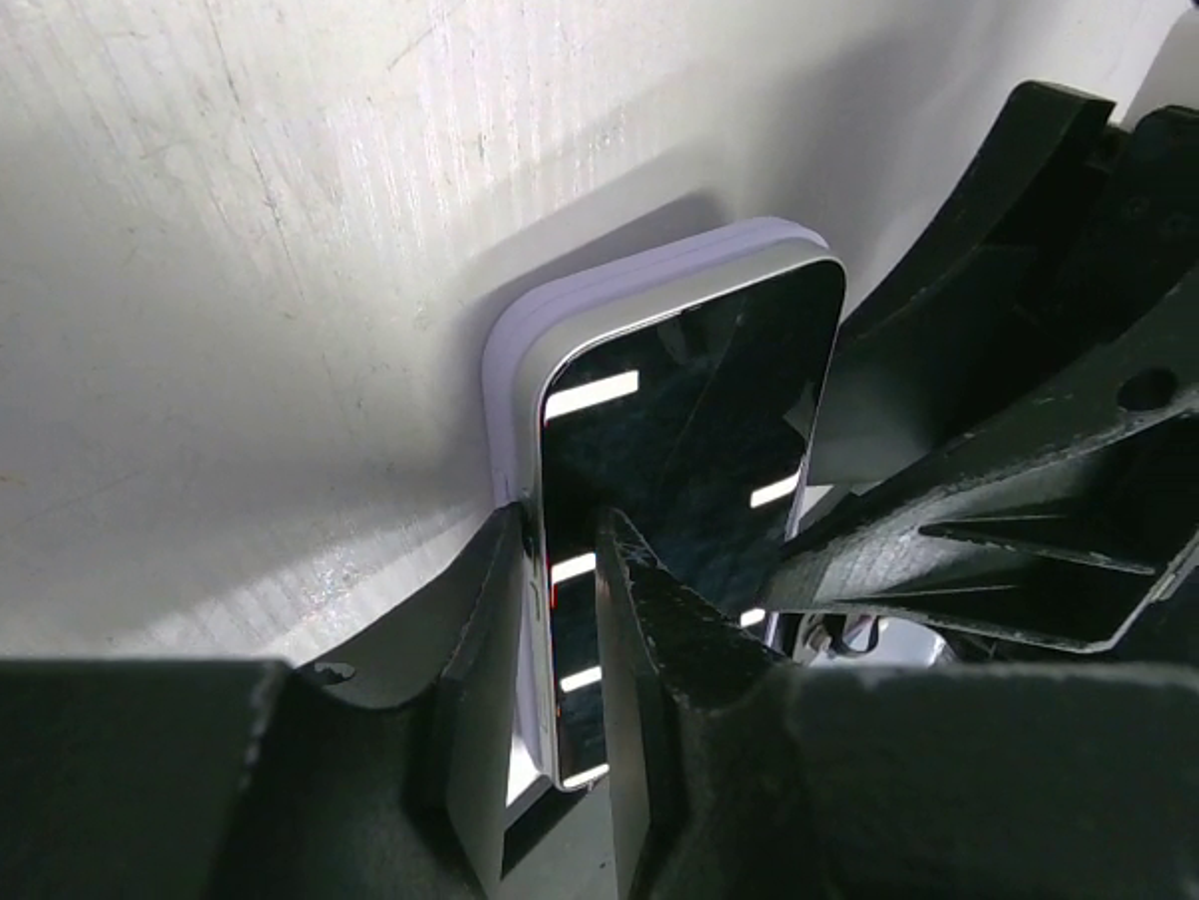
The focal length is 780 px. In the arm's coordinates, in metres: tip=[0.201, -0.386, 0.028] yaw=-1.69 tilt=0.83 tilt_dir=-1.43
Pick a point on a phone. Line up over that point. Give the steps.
Phone: at (652, 381)
Spot straight below the gripper: (558, 524)
Offset right in the picture: about 0.017 m
Offset up in the picture: about 0.028 m
Picture right, in the arm's axes = (cos(yaw), sin(yaw)) = (cos(-1.69), sin(-1.69)) = (-0.119, -0.993)
Picture up, in the arm's axes = (-sin(yaw), cos(yaw)) = (0.993, -0.119)
Move = offset right * picture right + offset up * picture up = 0.017 * (-0.119, -0.993) + 0.028 * (0.993, -0.119) = (0.026, -0.020) m
Goal = tip + move = (0.201, -0.386) + (0.026, -0.020) = (0.227, -0.406) m
Length of the move = sqrt(0.026^2 + (-0.020)^2) = 0.033 m
Already lined up (within 0.02 m)? 0.033 >= 0.02, so no
